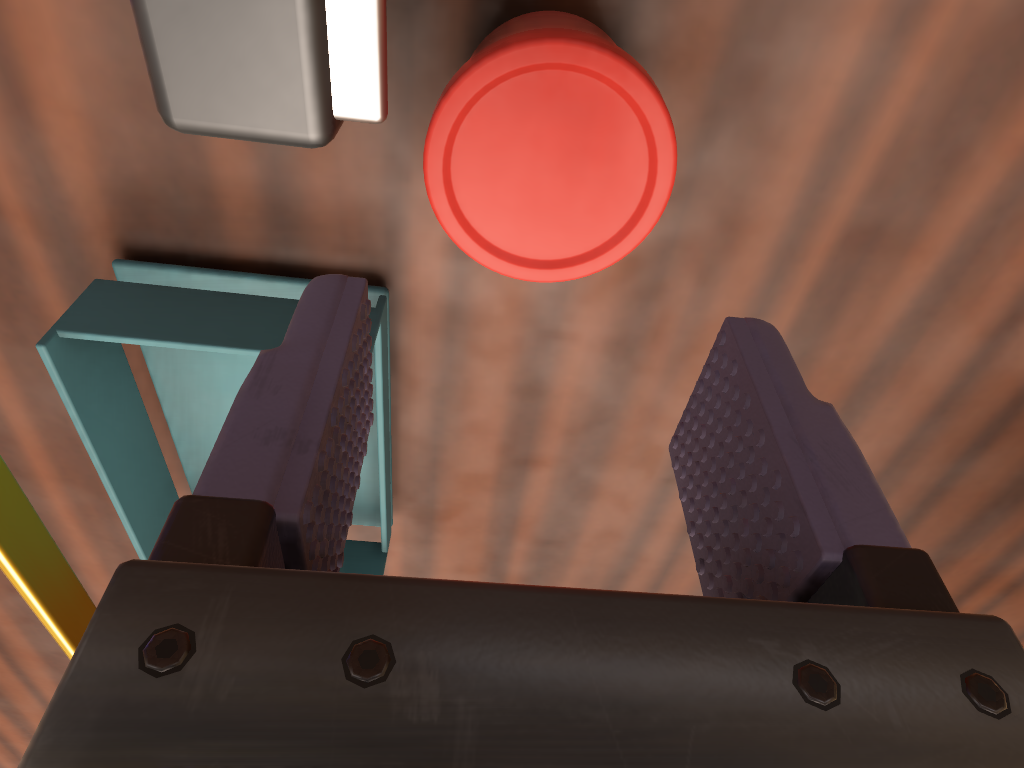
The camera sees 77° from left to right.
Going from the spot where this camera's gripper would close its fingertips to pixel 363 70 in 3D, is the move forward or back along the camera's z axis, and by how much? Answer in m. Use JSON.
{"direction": "forward", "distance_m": 0.027}

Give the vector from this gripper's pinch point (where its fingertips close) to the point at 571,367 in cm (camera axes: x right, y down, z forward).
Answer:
(2.0, -0.4, 14.2)

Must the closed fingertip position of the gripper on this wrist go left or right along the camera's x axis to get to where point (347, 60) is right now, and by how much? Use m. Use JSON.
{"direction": "left", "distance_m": 0.045}

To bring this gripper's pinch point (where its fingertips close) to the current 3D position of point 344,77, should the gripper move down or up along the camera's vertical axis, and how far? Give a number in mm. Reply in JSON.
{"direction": "up", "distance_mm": 73}

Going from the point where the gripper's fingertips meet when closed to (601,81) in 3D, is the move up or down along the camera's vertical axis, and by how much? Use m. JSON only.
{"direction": "up", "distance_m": 0.068}

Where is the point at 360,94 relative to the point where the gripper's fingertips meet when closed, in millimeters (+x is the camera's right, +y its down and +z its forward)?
(-43, -70, 30)

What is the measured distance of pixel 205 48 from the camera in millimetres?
151

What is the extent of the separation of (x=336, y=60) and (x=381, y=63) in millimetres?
11

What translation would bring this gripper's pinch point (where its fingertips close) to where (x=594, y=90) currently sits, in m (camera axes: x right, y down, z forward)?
(0.015, -0.066, 0.021)

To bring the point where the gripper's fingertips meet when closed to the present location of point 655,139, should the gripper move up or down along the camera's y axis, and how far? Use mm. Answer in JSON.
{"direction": "up", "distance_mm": 57}

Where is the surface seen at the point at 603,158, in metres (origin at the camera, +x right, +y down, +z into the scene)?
(0.023, -0.057, 0.163)

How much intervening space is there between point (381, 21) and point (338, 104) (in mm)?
23

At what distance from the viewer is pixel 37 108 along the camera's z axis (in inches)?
8.08

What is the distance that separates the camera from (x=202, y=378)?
10.61 inches

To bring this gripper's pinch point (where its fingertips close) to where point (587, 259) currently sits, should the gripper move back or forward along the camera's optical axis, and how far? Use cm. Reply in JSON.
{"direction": "forward", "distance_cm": 4.9}

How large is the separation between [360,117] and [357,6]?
1.00 inches

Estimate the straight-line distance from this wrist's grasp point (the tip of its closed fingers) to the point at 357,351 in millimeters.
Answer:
37

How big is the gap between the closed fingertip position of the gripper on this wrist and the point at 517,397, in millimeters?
155

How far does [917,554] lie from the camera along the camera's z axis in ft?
0.27

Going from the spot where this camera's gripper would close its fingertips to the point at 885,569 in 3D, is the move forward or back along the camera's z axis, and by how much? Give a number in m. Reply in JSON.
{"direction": "back", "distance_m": 0.051}
